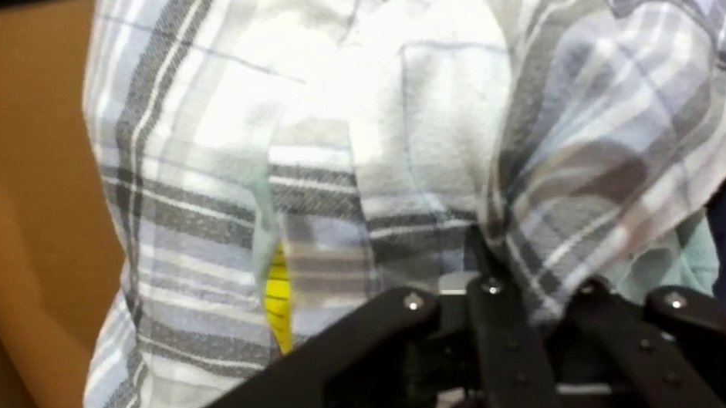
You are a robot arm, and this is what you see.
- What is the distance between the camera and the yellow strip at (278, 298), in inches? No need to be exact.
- Roughly 7 inches from the viewpoint.
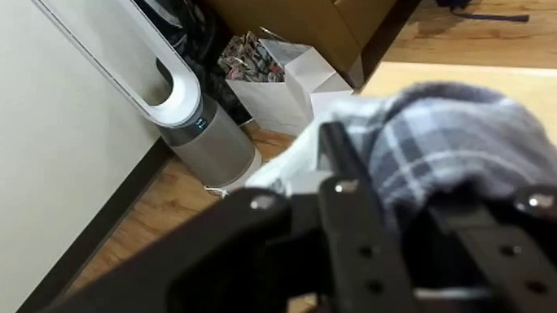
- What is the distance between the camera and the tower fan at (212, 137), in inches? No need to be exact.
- Roughly 85 inches from the viewpoint.
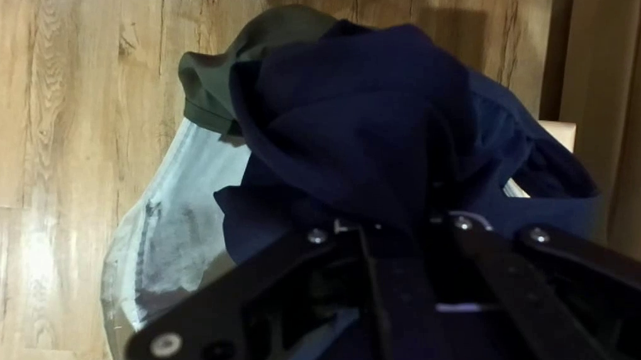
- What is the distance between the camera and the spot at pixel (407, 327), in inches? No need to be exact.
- Roughly 3 inches from the viewpoint.
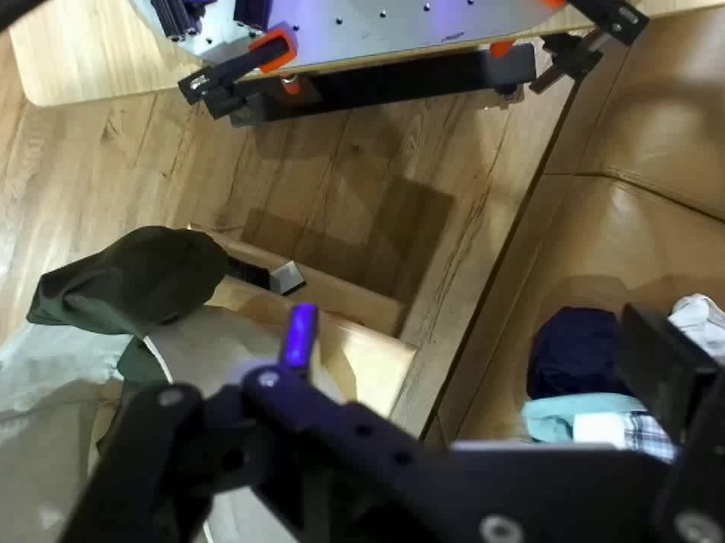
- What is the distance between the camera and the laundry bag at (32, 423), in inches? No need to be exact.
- Roughly 27 inches from the viewpoint.
